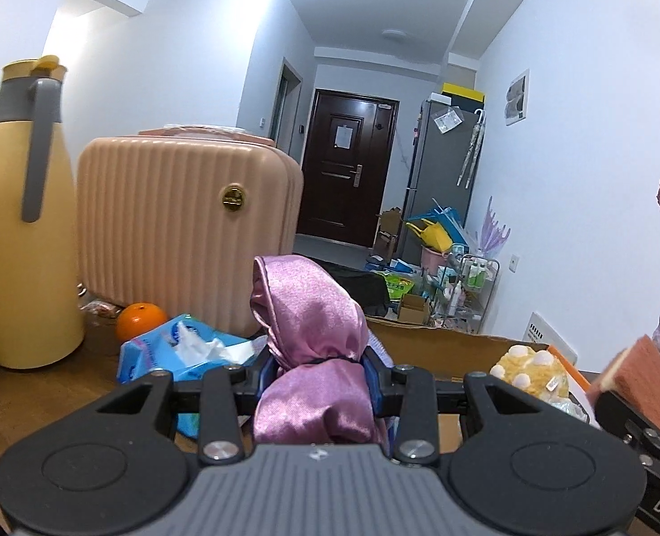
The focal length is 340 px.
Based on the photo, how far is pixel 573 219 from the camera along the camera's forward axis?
3.564 feet

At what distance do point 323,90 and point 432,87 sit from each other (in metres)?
1.514

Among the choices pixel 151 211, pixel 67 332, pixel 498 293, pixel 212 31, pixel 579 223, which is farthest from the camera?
pixel 212 31

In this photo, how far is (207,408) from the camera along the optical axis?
7.5cm

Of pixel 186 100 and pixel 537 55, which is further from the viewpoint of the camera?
pixel 186 100

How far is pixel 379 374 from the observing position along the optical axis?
0.351 ft

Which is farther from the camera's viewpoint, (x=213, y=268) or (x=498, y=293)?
(x=498, y=293)

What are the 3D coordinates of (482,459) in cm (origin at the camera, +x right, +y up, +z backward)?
(3.0, -3.8, -5.3)

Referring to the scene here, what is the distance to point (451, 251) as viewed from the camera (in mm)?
2183

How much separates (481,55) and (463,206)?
1695 mm

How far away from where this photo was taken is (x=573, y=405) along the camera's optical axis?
0.212 metres

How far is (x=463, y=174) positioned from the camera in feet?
8.795

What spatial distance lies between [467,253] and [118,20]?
12.805ft

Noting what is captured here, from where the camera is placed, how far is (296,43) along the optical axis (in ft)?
10.375

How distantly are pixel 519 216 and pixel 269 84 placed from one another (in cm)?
248.6

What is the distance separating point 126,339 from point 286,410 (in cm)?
29.9

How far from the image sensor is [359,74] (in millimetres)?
4087

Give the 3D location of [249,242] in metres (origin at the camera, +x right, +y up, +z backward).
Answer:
(-0.085, 0.027, -0.346)

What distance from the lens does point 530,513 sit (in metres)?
0.036

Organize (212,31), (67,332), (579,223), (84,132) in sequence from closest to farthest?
(67,332), (579,223), (212,31), (84,132)

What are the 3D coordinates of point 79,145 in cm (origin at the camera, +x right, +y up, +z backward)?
(-255.9, 127.2, -257.1)

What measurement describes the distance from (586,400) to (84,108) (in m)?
3.990

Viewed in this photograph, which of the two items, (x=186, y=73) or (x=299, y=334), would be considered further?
(x=186, y=73)
